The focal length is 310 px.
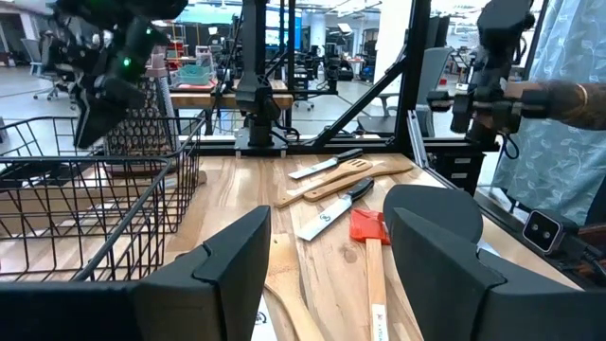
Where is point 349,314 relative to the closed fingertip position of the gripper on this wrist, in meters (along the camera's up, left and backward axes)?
(-0.120, -0.034, -0.193)

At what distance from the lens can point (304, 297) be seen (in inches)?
12.76

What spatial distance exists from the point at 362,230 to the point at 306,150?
16.29 inches

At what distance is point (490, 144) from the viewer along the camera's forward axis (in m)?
0.827

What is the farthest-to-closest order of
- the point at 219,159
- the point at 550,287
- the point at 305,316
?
the point at 219,159, the point at 305,316, the point at 550,287

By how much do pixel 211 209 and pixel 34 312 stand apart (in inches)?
19.07

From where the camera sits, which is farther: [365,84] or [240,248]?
[365,84]

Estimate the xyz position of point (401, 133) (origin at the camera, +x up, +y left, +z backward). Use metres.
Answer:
(0.109, -0.260, -0.823)

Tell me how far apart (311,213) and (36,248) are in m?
0.373

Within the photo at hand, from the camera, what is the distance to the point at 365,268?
1.221 feet

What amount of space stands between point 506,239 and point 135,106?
550 mm

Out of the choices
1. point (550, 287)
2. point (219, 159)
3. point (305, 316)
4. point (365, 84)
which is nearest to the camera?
point (550, 287)

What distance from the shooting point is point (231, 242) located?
77mm

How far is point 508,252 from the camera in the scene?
402 mm

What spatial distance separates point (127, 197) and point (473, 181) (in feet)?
2.892

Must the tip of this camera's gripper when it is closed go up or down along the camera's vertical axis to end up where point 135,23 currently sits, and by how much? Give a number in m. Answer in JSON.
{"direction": "up", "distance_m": 0.227}

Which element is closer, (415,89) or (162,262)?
(162,262)

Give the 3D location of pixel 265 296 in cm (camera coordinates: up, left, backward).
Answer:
(-13.0, 4.2, -32.1)

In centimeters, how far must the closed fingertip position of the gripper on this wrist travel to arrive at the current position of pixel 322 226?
34.2

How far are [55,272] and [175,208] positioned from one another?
171mm

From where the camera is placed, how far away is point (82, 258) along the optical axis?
14.66 inches

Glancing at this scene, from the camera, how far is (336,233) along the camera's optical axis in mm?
443

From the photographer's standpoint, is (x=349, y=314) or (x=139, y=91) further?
(x=139, y=91)

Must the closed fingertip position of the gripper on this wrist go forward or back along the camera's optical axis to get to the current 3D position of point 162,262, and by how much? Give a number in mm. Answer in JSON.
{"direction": "forward", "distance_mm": 260}

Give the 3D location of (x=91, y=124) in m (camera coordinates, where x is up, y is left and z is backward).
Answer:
(0.067, 0.290, -0.412)

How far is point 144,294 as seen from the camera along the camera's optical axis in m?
0.036

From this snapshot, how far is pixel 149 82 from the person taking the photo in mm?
621
